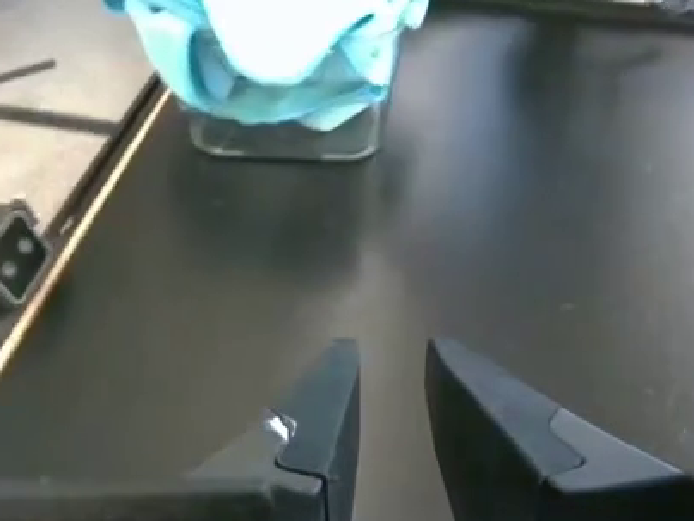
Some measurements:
1. Depth to pixel <485, 238>, please.
approx. 15.0 inches
2. How far into the scene is pixel <511, 215>, counting from the camera?
approx. 15.5 inches
3. Guess how far pixel <626, 50> is from the lens.
approx. 21.3 inches
4. Can you tell how far pixel <383, 478> is from the camera?
approx. 10.9 inches
